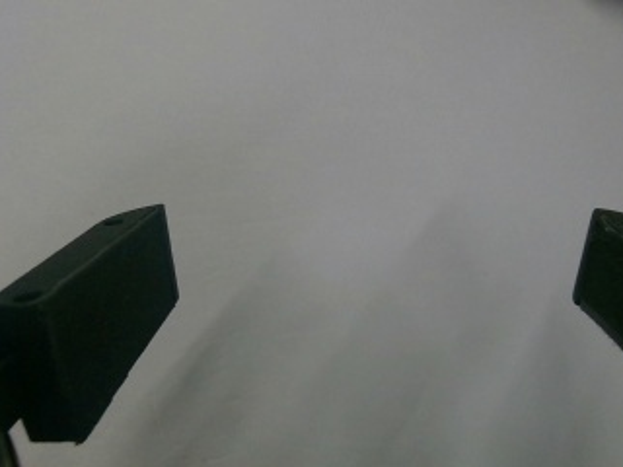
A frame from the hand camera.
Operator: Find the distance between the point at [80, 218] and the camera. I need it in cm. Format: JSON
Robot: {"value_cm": 14.3}
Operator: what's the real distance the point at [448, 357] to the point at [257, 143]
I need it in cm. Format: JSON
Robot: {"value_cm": 9.9}
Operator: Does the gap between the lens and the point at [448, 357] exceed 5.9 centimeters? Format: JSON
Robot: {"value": true}
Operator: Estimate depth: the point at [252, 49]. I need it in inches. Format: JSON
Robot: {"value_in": 7.1}
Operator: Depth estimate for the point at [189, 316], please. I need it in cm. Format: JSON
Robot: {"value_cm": 12.8}
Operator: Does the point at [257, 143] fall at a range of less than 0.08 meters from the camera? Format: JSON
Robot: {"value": false}
